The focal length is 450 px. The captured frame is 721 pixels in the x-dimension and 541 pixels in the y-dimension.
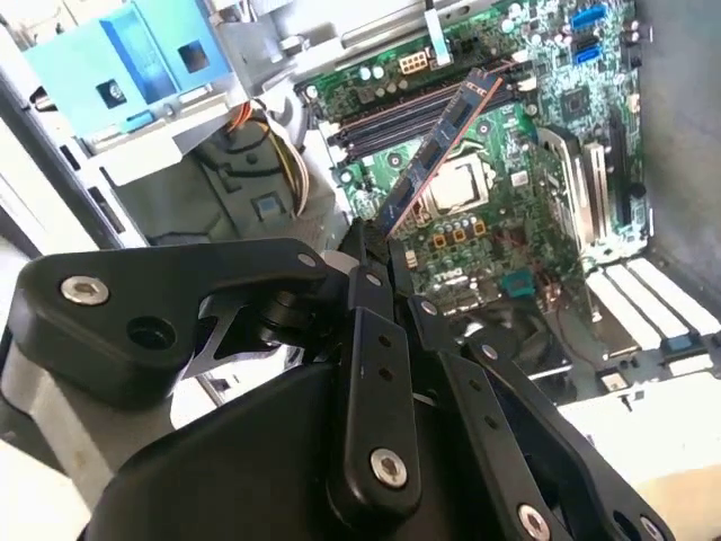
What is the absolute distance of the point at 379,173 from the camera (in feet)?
1.24

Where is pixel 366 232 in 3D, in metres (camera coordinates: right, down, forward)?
(0.003, -0.013, 0.153)

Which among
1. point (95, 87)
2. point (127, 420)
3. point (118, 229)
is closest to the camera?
point (127, 420)

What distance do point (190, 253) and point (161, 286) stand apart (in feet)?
0.04

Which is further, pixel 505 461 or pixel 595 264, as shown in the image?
pixel 595 264

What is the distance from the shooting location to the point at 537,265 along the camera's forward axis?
1.380ft

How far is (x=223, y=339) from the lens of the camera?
0.10m

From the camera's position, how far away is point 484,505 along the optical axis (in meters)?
0.07

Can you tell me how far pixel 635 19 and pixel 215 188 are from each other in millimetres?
350

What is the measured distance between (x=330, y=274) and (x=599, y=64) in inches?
12.98

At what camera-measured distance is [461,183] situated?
375mm

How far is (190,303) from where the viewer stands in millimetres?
77

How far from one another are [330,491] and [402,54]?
331 millimetres

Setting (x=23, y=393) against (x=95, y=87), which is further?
(x=95, y=87)

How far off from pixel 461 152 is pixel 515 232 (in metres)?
0.09

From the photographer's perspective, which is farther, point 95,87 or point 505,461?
point 95,87

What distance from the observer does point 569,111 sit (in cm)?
35.1

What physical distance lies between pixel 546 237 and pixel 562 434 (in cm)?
34.4

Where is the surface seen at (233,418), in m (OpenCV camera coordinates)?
(-0.019, 0.022, 0.066)

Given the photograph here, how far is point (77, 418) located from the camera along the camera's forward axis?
6.1 centimetres

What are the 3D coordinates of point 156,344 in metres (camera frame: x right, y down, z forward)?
(-0.032, 0.012, 0.071)

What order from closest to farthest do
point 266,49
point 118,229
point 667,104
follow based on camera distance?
point 118,229
point 266,49
point 667,104

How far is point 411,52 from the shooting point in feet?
1.07
